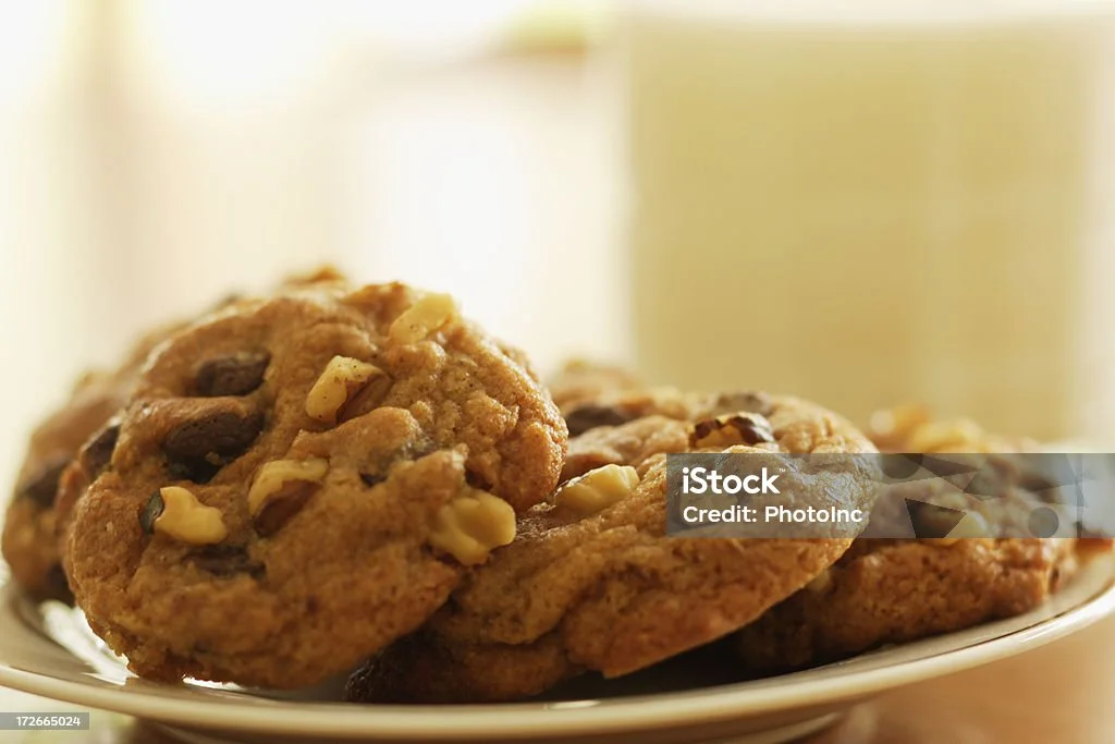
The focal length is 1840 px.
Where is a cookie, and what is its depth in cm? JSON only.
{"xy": [610, 573], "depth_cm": 24.6}
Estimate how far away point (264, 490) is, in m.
0.250
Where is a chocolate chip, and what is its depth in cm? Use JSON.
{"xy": [210, 443], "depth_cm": 26.3}
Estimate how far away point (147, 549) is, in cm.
25.3
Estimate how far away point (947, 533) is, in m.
0.271
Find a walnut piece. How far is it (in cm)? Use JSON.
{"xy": [473, 526], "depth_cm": 24.5}
